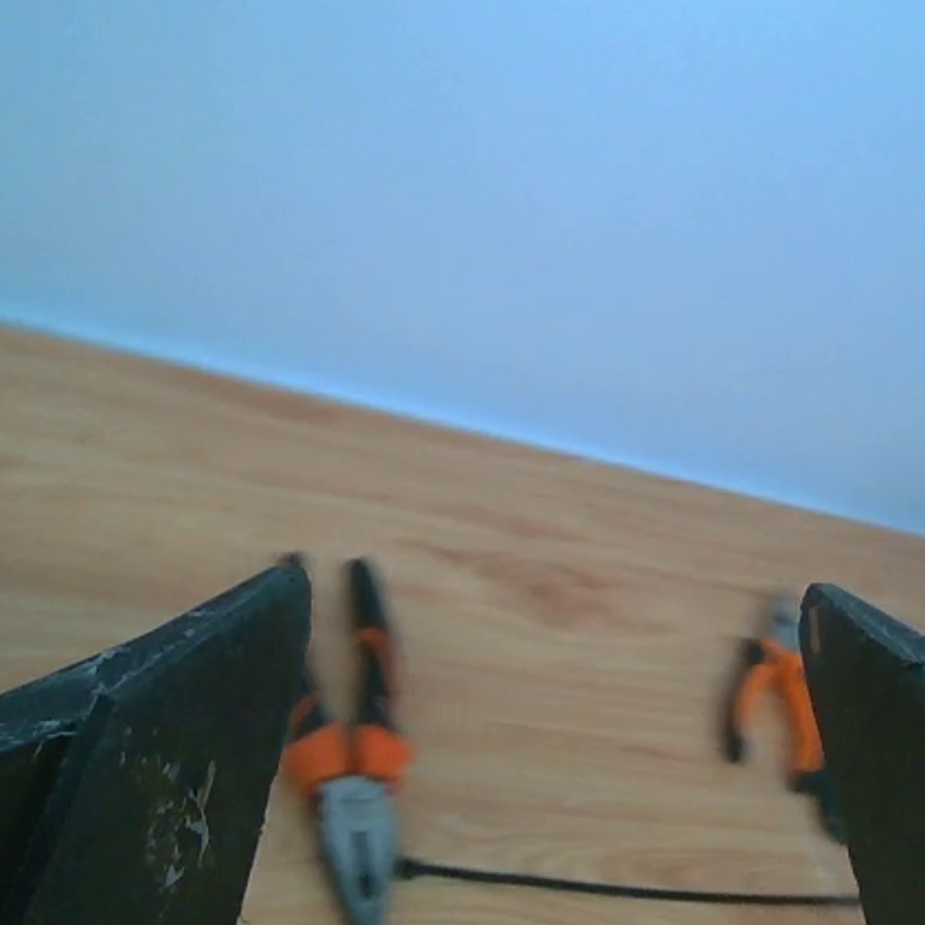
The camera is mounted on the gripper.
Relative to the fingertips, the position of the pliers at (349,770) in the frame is lower.
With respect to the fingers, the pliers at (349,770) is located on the left.
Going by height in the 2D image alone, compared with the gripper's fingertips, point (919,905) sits lower.
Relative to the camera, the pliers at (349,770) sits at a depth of 367mm.
